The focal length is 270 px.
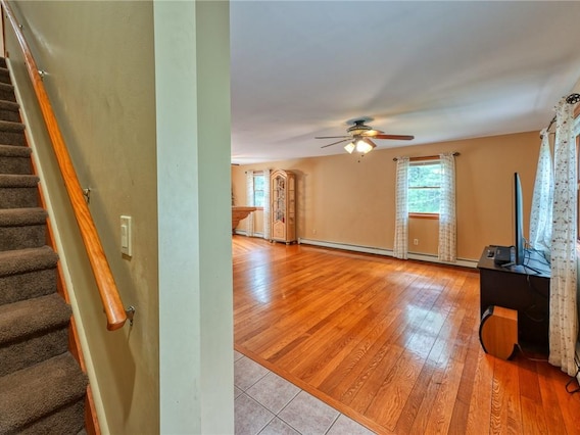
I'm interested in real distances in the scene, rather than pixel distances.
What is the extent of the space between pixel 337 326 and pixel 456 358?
40.8 inches

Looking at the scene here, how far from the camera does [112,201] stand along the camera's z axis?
91cm

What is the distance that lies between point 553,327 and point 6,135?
425cm

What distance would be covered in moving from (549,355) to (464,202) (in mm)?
3211

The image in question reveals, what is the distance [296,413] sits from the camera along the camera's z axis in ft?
5.43

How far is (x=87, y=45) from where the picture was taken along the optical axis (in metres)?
1.05

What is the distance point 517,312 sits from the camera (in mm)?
2351

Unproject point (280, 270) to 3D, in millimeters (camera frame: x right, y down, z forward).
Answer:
(-181, 946, 4834)

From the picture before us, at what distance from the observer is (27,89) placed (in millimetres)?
1896

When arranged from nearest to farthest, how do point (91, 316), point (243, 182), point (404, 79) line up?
point (91, 316) → point (404, 79) → point (243, 182)

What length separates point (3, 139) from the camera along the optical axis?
180cm

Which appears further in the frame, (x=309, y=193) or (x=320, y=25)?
(x=309, y=193)

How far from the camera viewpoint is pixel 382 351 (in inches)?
91.8

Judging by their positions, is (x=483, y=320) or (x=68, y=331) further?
(x=483, y=320)

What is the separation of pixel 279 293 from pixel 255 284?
0.53m

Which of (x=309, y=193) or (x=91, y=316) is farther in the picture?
(x=309, y=193)

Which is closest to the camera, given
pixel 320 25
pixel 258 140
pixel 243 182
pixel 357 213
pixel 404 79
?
pixel 320 25

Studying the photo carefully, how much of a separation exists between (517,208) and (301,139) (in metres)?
3.19

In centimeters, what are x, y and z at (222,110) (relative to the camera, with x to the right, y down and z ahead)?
(-22, -34, 85)

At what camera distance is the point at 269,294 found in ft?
12.0

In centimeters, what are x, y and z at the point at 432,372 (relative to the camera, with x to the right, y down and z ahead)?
(109, 119, 208)

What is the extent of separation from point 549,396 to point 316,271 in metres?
3.20

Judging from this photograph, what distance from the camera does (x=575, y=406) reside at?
5.78 feet
